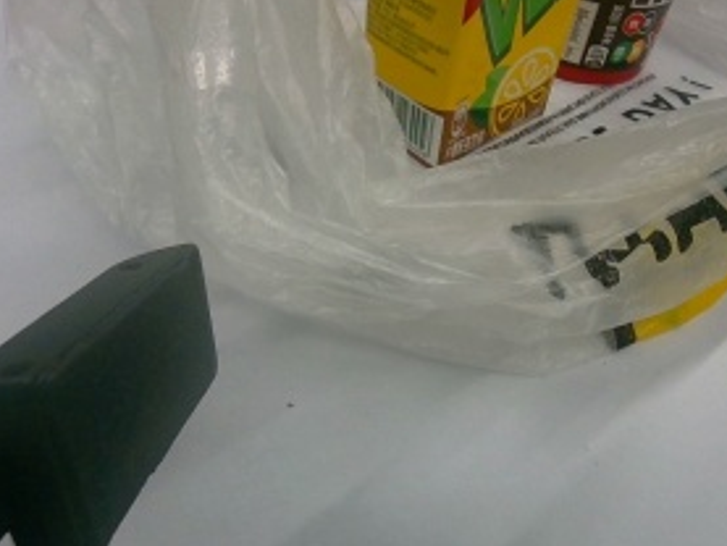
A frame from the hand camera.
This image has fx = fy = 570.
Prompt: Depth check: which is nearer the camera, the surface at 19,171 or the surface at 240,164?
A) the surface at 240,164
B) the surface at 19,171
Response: A

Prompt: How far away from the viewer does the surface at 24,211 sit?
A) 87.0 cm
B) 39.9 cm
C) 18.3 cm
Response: C

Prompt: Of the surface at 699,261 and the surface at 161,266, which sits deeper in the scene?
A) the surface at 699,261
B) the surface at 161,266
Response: A

